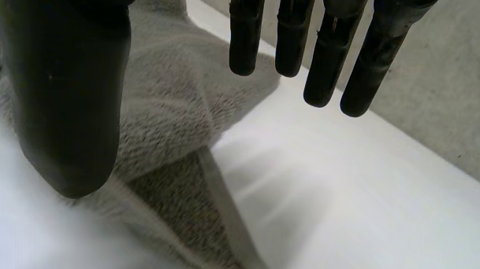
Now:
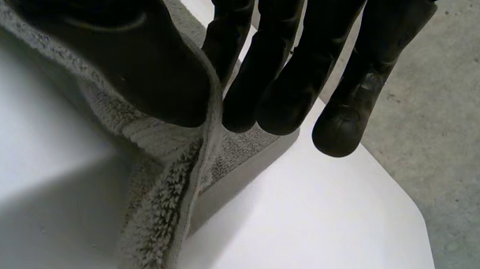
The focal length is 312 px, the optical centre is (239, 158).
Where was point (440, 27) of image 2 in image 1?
out of view
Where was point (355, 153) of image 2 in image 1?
out of view
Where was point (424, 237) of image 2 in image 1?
out of view
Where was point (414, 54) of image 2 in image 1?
out of view
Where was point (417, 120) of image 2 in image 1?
out of view
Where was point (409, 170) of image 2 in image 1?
out of view
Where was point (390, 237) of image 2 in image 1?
out of view
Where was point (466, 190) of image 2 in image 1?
out of view
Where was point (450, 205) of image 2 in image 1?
out of view
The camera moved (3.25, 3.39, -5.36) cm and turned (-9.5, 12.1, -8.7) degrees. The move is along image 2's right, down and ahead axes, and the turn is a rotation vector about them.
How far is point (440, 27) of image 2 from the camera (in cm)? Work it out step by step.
Match in image 1: out of view, so can't triangulate
Depth by eye ≈ 54.8 cm
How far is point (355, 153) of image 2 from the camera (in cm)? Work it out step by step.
Match in image 1: out of view, so can't triangulate
Depth by eye ≈ 59.7 cm
